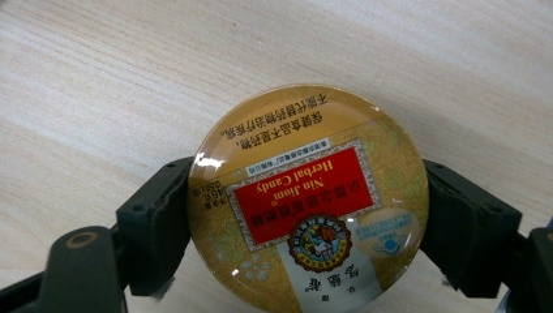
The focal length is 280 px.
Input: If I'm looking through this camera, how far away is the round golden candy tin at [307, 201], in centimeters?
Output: 8.4 cm.
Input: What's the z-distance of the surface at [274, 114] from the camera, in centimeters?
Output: 7.0 cm.
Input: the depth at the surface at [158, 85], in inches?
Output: 4.0 in.
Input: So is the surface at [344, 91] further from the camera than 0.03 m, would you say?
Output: Yes.
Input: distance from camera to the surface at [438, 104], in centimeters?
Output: 10.0 cm.
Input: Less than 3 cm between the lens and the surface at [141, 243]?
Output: No.
